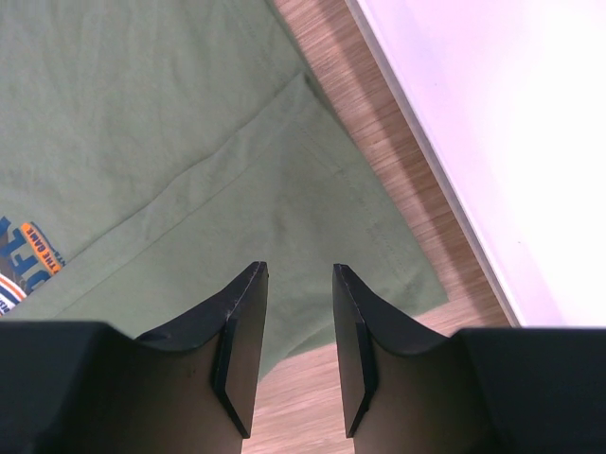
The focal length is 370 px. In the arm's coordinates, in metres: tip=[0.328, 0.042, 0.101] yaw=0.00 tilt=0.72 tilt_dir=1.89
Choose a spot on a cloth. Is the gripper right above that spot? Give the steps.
Cloth: pixel (156, 212)
Where the gripper would land: (337, 229)
Error right in the picture ≈ -0.129 m
Error up in the picture ≈ 0.005 m
Picture right, in the arm's axes = (cos(yaw), sin(yaw)) = (cos(0.00), sin(0.00)) = (1.000, 0.000)
Picture up, in the arm's axes = (-sin(yaw), cos(yaw)) = (0.000, 1.000)
Move = error right × picture right + error up × picture up = -0.129 × (1.000, 0.000) + 0.005 × (0.000, 1.000) = (-0.129, 0.005) m
Target = tip + move = (0.328, 0.042) + (-0.129, 0.005) = (0.199, 0.047) m
Distance to move = √((-0.129)² + 0.005²) = 0.129 m
Lined up (within 0.02 m)? 0.129 ≥ 0.02, so no
